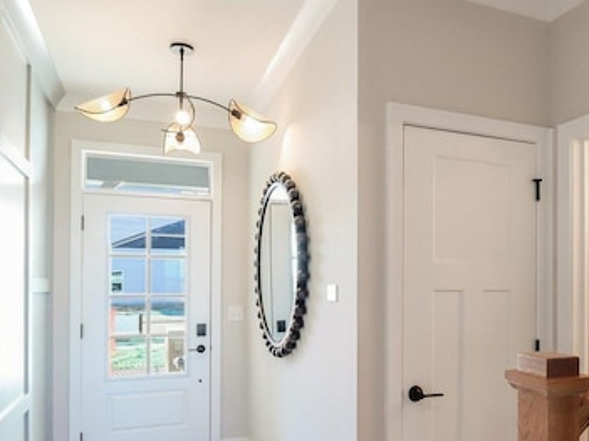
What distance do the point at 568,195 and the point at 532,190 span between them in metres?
0.16

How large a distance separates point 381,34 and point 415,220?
0.79 m

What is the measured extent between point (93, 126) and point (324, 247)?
8.06 ft

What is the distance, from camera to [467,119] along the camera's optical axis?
2.20 m

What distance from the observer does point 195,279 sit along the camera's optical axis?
4.11m

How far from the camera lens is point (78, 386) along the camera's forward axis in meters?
3.81

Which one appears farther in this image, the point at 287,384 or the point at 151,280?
the point at 151,280

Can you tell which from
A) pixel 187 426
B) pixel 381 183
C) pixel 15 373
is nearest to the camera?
pixel 381 183

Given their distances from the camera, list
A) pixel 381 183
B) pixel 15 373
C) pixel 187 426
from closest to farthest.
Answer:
pixel 381 183, pixel 15 373, pixel 187 426

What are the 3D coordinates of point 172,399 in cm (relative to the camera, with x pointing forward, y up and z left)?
(396, -144, 96)

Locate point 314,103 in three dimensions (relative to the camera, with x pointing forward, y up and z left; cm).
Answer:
(265, 60, -12)

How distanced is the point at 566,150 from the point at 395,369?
133 cm

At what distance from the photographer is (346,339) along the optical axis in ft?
6.89

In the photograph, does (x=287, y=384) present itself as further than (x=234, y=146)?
No

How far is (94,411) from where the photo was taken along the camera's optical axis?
3.82 metres

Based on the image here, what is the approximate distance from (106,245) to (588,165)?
3340mm

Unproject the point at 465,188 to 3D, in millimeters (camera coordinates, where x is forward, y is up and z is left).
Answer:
(2178, 142, -777)

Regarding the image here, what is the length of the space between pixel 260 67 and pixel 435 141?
1652mm

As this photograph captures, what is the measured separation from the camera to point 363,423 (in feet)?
6.39

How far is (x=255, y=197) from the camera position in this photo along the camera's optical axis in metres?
3.96

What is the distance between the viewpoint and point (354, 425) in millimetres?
1955

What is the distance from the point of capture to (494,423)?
6.85ft

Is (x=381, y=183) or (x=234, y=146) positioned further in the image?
(x=234, y=146)
